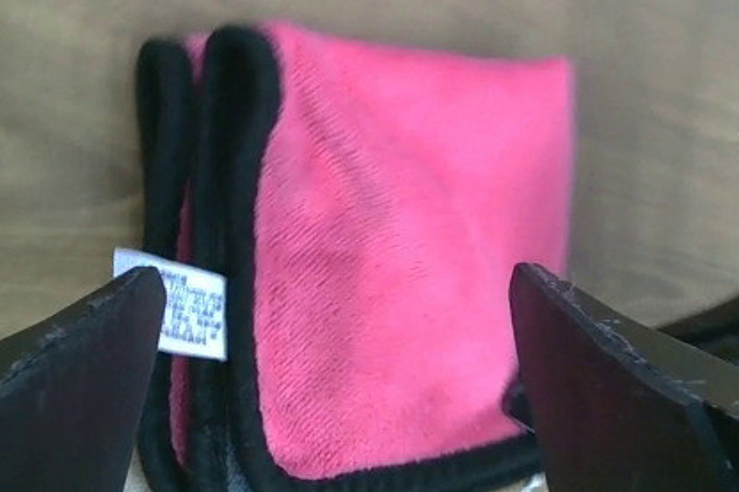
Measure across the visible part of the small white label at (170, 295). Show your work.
Real size ~ 2.2 cm
Edge pixels: (163, 351), (175, 263)
Apparent size = sqrt((175 - 163)**2 + (351 - 263)**2) = 89 px
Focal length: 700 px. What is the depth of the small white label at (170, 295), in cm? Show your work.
Depth = focal length * real size / apparent size = 700 * 2.2 / 89 = 17.3 cm
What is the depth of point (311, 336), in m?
0.202
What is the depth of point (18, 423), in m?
0.084
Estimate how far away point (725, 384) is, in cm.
8.3
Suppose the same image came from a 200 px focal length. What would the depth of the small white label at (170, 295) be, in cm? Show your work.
Depth = focal length * real size / apparent size = 200 * 2.2 / 89 = 4.9 cm
